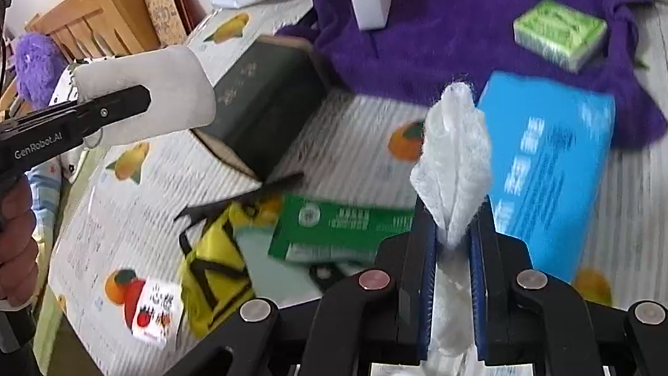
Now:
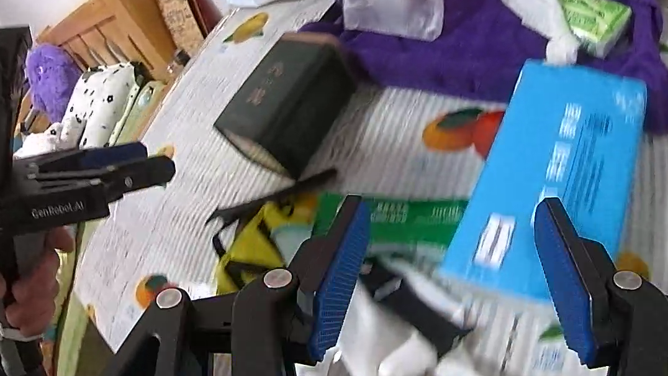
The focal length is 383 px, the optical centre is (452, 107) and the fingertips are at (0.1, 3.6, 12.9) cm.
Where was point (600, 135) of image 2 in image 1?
[562, 150]
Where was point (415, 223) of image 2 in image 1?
[375, 231]
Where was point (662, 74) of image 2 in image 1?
[634, 90]
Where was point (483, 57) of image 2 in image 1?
[454, 67]
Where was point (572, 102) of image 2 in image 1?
[535, 116]
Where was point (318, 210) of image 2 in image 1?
[281, 213]
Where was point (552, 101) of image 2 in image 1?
[516, 114]
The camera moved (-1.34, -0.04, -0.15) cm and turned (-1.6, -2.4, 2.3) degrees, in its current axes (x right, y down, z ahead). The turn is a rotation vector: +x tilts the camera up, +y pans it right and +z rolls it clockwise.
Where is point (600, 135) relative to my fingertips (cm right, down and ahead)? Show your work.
In image 1: (562, 150)
Lens distortion: too large to triangulate
Depth by eye ≈ 20.9 cm
Right of the camera ≈ 8.5 cm
Down from the camera ≈ 1.6 cm
Offset = (right, down, depth) - fingertips = (8.5, 1.6, 20.9) - (0.1, 3.6, 12.9) = (8.4, -2.0, 8.0) cm
Between the fingers? no
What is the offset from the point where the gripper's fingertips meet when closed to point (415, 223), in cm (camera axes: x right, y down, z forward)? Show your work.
In image 1: (375, 231)
Lens distortion: too large to triangulate
Depth by eye ≈ 25.6 cm
Right of the camera ≈ -2.6 cm
Down from the camera ≈ 8.0 cm
Offset = (right, down, depth) - fingertips = (-2.6, 8.0, 25.6) - (0.1, 3.6, 12.9) = (-2.7, 4.4, 12.7) cm
Between the fingers? no
